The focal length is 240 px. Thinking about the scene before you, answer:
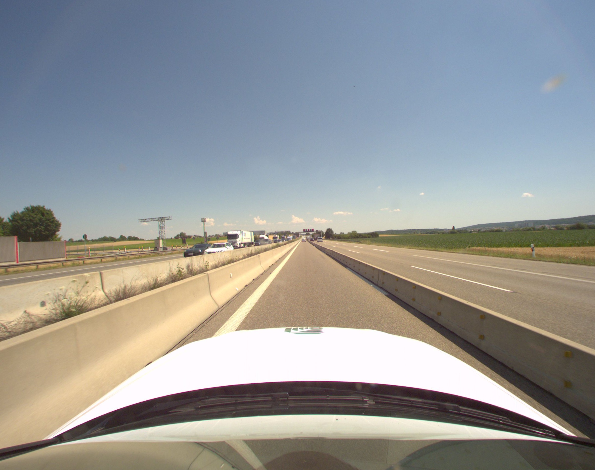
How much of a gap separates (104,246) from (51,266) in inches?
1174

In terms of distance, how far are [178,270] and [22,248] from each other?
29802 mm

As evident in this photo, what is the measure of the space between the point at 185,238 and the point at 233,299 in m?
63.7

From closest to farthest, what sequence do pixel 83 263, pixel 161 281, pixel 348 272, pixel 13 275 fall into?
1. pixel 161 281
2. pixel 348 272
3. pixel 13 275
4. pixel 83 263

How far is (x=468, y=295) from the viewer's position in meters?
6.09

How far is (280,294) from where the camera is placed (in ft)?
21.4

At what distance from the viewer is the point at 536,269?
10.7 m

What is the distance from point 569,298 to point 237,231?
51.1 metres

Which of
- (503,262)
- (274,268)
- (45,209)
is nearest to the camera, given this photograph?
(274,268)

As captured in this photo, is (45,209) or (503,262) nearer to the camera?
(503,262)

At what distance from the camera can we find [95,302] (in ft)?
16.6

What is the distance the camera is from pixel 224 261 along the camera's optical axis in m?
14.1

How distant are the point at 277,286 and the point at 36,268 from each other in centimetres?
2393

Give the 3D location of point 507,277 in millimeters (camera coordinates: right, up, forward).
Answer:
(7933, -1577, 8789)

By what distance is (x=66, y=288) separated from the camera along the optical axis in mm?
4598

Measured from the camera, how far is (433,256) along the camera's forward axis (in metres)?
18.3

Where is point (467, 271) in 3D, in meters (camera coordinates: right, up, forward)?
(7.58, -1.60, 10.39)

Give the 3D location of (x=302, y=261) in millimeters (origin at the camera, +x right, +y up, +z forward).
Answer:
(379, -1779, 16260)

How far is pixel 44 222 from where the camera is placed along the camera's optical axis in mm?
48478

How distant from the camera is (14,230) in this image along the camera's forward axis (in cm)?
4704

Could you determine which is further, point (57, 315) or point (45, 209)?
point (45, 209)

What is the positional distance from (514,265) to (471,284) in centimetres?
763
